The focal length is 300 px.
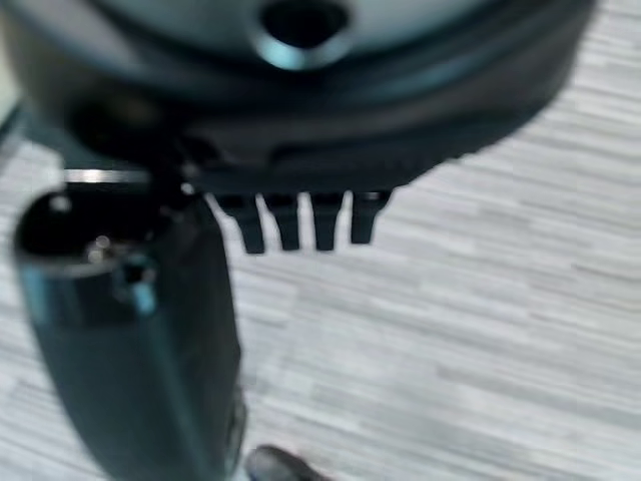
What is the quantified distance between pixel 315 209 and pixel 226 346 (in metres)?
0.06

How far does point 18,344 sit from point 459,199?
101.9 centimetres

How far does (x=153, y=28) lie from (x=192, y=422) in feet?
0.30

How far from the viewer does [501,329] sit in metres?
0.62

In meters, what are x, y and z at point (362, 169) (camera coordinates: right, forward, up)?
(0.009, 0.065, 0.017)

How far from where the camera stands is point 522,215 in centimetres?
72.0

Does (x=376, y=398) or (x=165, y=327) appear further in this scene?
(x=376, y=398)

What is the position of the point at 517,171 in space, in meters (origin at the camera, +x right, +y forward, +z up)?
(0.499, 0.765, 0.199)

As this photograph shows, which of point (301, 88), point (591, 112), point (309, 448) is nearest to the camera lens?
point (301, 88)

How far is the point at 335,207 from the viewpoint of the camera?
0.354 ft

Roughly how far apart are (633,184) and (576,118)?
0.23 meters

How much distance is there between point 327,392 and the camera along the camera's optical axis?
1.849ft

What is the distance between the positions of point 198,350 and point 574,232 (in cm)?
88.7

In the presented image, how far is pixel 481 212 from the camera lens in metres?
0.72

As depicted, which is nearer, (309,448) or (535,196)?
(309,448)

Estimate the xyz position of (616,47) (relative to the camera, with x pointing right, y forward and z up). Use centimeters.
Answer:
(95.1, 94.2, 65.1)

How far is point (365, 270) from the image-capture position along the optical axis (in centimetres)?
66.0

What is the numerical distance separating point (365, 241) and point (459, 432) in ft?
1.89

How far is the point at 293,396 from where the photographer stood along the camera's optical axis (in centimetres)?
55.8

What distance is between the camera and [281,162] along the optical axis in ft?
0.21

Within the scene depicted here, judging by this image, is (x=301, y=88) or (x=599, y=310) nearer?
(x=301, y=88)

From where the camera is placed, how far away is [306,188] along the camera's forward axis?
72 millimetres

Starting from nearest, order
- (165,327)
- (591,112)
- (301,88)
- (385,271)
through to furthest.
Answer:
(301,88), (165,327), (385,271), (591,112)
